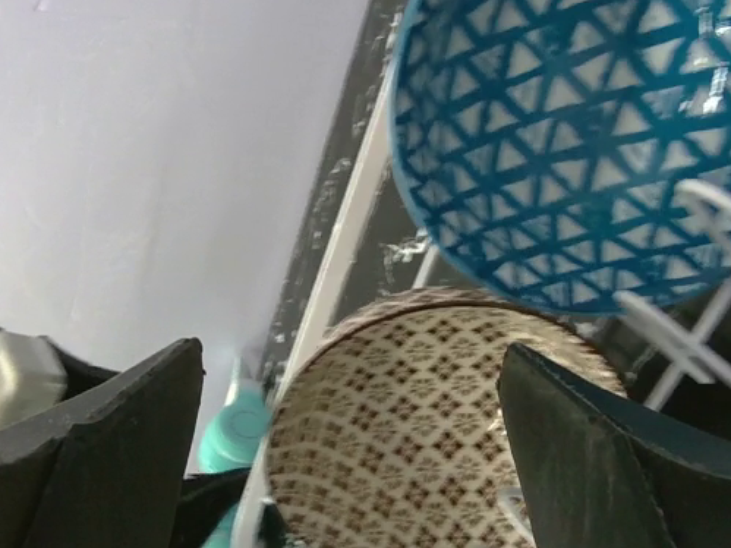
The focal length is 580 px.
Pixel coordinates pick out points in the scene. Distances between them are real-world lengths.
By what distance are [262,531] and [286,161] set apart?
385 mm

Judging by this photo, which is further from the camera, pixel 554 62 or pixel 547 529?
pixel 554 62

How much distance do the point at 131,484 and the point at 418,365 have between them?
0.12 metres

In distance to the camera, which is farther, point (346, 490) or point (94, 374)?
point (94, 374)

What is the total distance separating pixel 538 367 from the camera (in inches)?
4.70

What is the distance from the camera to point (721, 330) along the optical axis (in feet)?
0.64

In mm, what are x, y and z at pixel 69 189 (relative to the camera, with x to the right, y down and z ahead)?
(-291, -83, 555)

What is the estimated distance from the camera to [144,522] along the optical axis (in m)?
0.11

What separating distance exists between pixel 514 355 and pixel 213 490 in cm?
25.8

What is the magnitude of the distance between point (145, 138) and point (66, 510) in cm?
53.3

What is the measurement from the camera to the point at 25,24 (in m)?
0.48

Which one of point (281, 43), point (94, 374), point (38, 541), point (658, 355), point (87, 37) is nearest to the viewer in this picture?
point (38, 541)

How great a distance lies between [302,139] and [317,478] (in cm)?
44.4

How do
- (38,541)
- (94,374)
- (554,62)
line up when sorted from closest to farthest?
(38,541)
(554,62)
(94,374)

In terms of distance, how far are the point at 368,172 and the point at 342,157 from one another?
0.07 m

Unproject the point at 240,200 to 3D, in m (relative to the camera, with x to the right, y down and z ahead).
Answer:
(-0.134, -0.079, 0.613)

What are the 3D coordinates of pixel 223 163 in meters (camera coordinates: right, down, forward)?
(-0.147, -0.114, 0.590)

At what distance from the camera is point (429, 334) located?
197mm

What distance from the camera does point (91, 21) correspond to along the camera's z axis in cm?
49.8

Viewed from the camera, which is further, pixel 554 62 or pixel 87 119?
pixel 87 119

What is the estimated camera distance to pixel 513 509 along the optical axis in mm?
217

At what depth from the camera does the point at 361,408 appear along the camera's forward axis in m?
0.22

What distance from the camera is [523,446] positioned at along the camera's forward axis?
12.7cm
